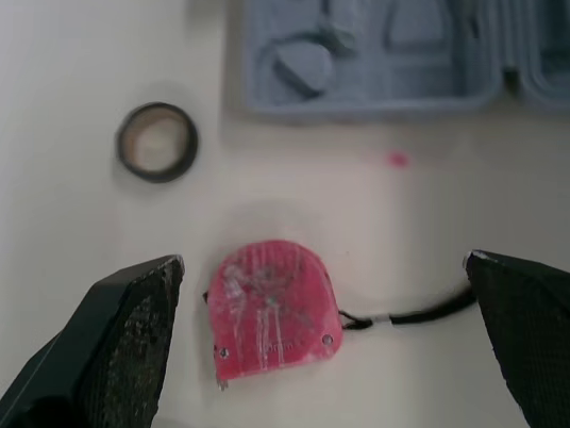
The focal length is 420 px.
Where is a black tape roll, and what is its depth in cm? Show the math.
Pixel: (141, 118)
Opposite edges: (140, 177), (175, 107)
Apparent size = sqrt((175 - 140)^2 + (177 - 107)^2) = 78 px
True size: about 3.9 cm
Depth = focal length * true size / apparent size = 420 * 3.9 / 78 = 21.0 cm
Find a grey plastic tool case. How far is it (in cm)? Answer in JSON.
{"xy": [345, 44], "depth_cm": 19.5}
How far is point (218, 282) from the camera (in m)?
0.182
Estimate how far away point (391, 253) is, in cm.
18.7
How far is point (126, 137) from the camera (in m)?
0.211
